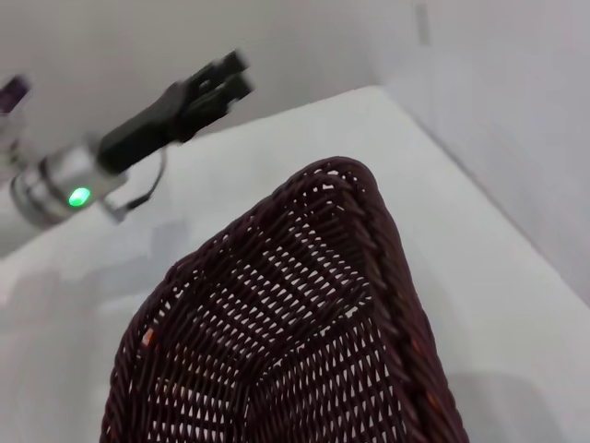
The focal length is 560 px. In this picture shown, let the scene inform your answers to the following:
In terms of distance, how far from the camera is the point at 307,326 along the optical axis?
0.472m

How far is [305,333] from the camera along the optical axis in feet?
1.555

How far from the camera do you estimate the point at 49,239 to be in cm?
72.4

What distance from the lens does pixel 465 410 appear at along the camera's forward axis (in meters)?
0.421
